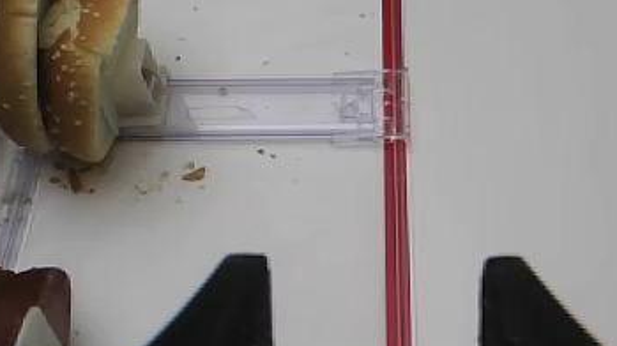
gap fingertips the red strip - 25.9 centimeters
